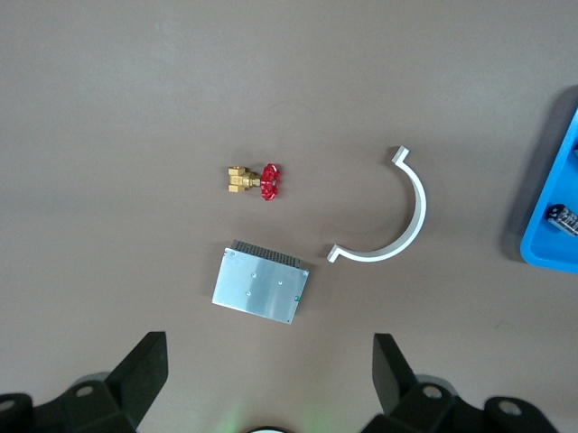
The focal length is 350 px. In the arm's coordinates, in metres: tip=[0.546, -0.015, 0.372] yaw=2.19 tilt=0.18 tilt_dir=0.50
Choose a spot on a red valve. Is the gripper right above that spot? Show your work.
Red valve: pixel (272, 173)
Going straight down, the gripper lands at: (290, 194)
Offset right in the image ≈ -0.023 m
Offset up in the image ≈ 0.037 m
Image right, in the arm's axes = (cos(yaw), sin(yaw)) = (cos(2.19), sin(2.19)) = (-0.580, 0.814)
Image up, in the arm's axes = (-sin(yaw), cos(yaw)) = (-0.814, -0.580)
Move = offset right · image right + offset up · image up = -0.023 · (-0.580, 0.814) + 0.037 · (-0.814, -0.580) = (-0.017, -0.040) m
New position = tip + move = (0.546, -0.015) + (-0.017, -0.040) = (0.529, -0.055) m
Distance to move = √((-0.017)² + (-0.040)²) = 0.043 m
Lined up (within 0.02 m)? 0.043 ≥ 0.02, so no
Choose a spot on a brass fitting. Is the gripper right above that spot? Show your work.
Brass fitting: pixel (244, 179)
Going straight down, the gripper lands at: (290, 194)
Offset right in the image ≈ -0.064 m
Offset up in the image ≈ 0.027 m
Image right, in the arm's axes = (cos(yaw), sin(yaw)) = (cos(2.19), sin(2.19)) = (-0.580, 0.814)
Image up, in the arm's axes = (-sin(yaw), cos(yaw)) = (-0.814, -0.580)
Move = offset right · image right + offset up · image up = -0.064 · (-0.580, 0.814) + 0.027 · (-0.814, -0.580) = (0.015, -0.068) m
New position = tip + move = (0.546, -0.015) + (0.015, -0.068) = (0.561, -0.083) m
Distance to move = √(0.015² + (-0.068)²) = 0.070 m
Lined up (within 0.02 m)? 0.070 ≥ 0.02, so no
